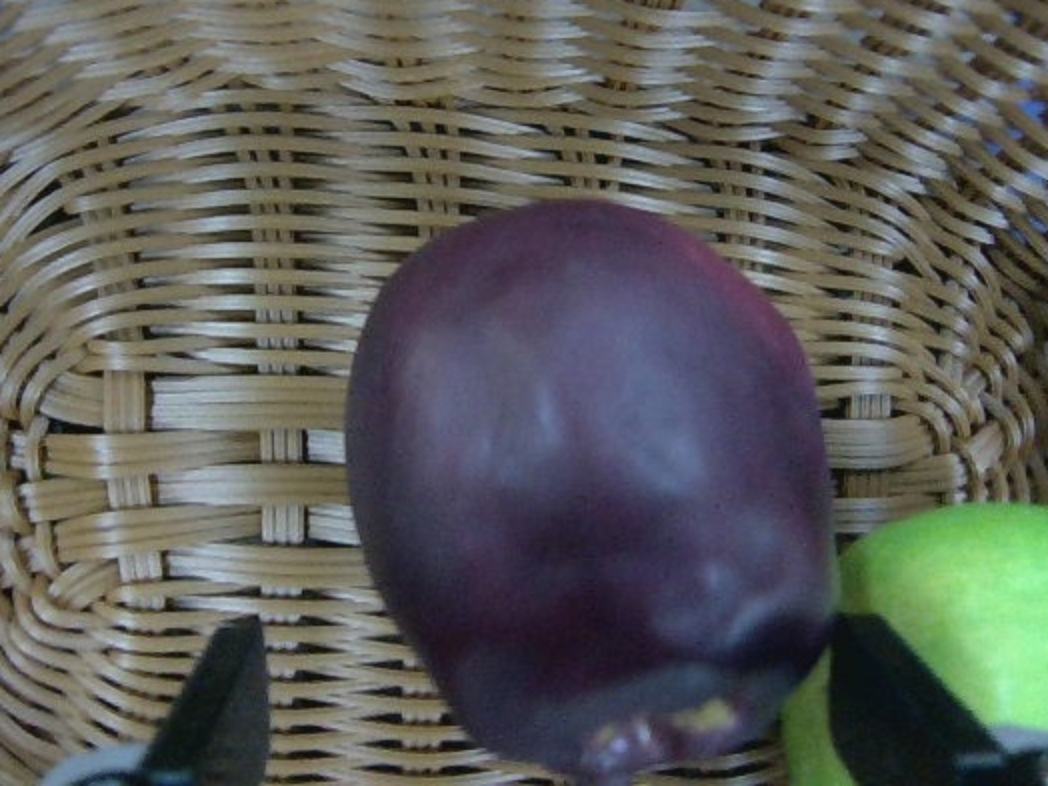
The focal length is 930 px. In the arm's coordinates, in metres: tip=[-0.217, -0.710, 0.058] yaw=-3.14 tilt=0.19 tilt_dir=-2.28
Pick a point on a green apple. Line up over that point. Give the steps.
Green apple: at (997, 587)
Where the gripper would land: (542, 640)
Error right in the picture ≈ 0.066 m
Error up in the picture ≈ 0.013 m
Picture right, in the arm's axes = (cos(yaw), sin(yaw)) = (cos(-3.14), sin(-3.14)) = (-1.000, -0.002)
Picture up, in the arm's axes = (-sin(yaw), cos(yaw)) = (0.002, -1.000)
Move = error right · picture right + error up · picture up = 0.066 · (-1.000, -0.002) + 0.013 · (0.002, -1.000) = (-0.066, -0.013) m
Target = tip + move = (-0.217, -0.710) + (-0.066, -0.013) = (-0.283, -0.723) m
Distance to move = √((-0.066)² + (-0.013)²) = 0.067 m
Already lined up (within 0.02 m)? 0.067 ≥ 0.02, so no
